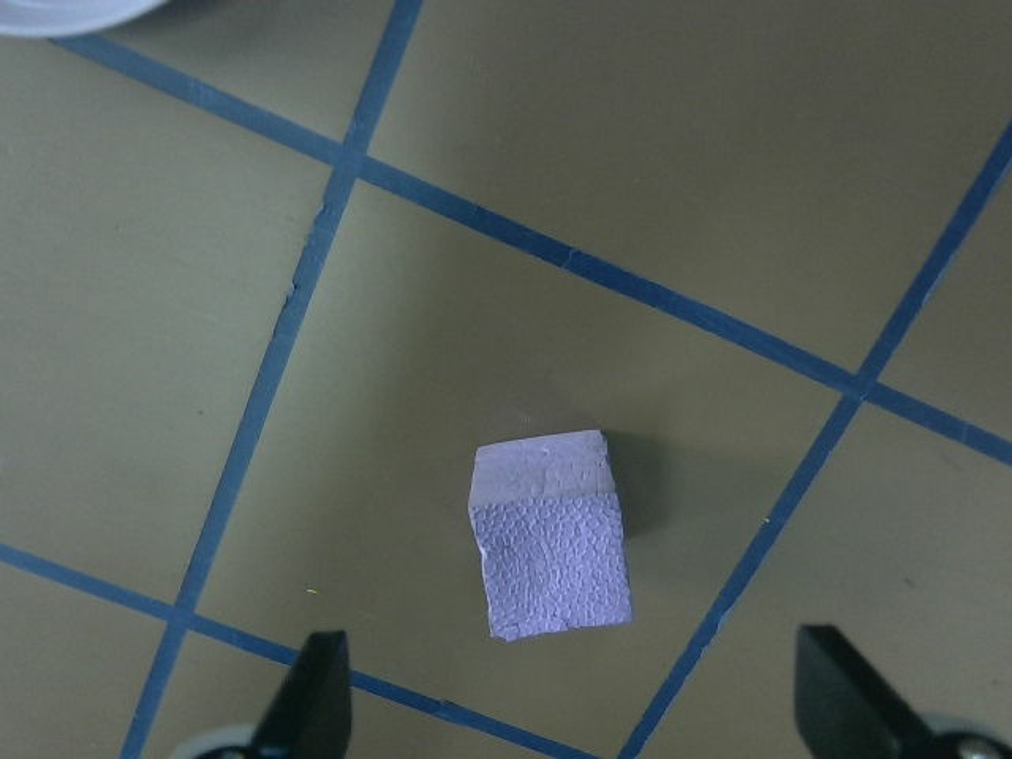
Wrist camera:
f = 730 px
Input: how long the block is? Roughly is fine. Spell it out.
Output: Eight centimetres
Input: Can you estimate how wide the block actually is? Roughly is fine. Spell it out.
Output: Five centimetres
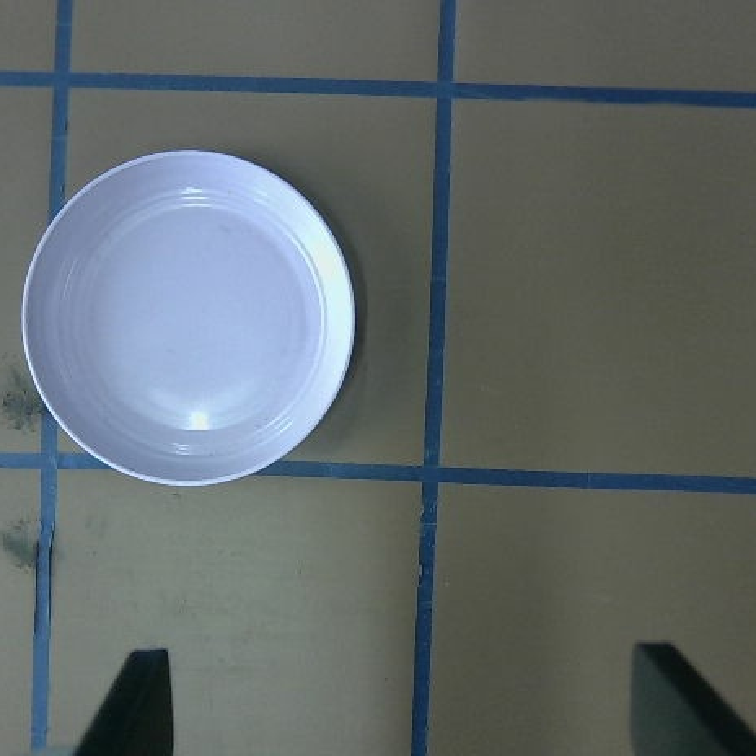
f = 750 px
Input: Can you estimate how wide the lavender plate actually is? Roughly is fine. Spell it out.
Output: Twenty centimetres
